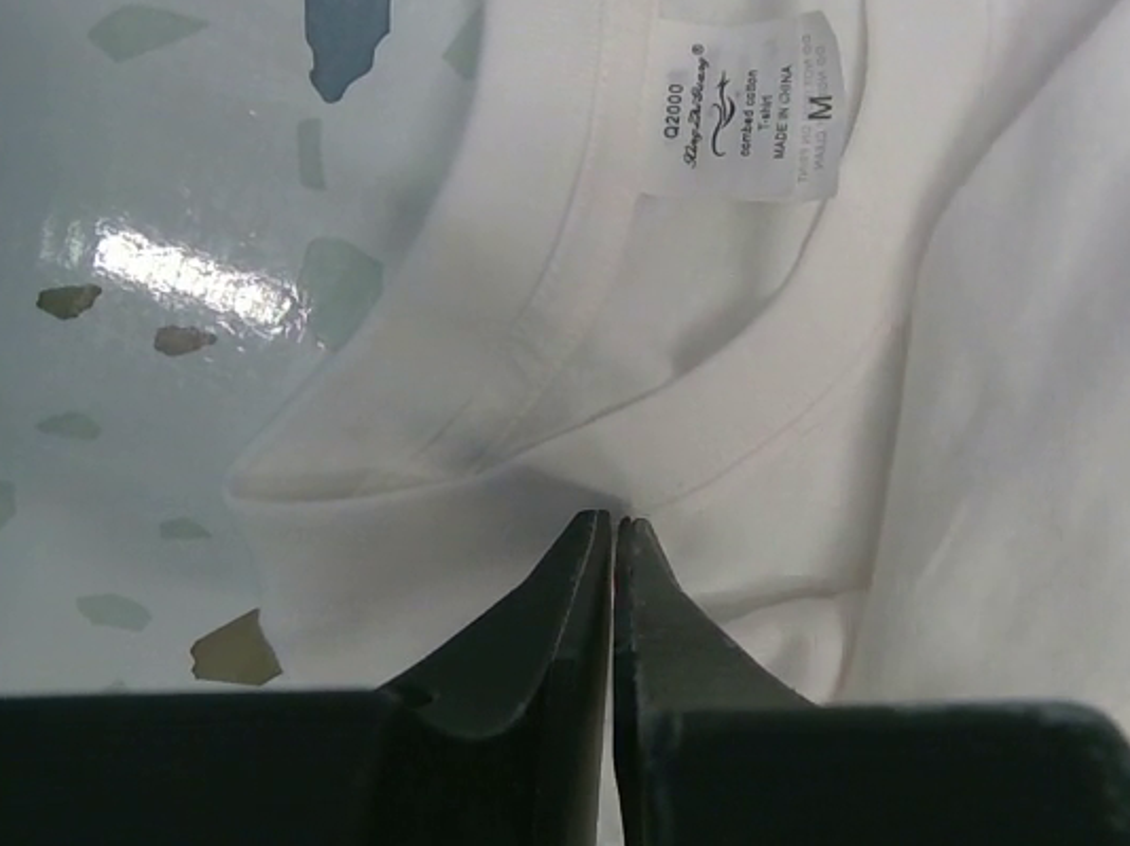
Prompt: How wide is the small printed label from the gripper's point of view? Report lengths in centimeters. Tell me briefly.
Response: It's about 3.3 cm across.

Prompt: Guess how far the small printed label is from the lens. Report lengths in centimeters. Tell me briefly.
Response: Close to 13.3 cm.

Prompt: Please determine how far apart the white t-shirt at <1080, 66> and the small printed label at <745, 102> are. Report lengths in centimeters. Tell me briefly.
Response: It comes to 6.8 cm.

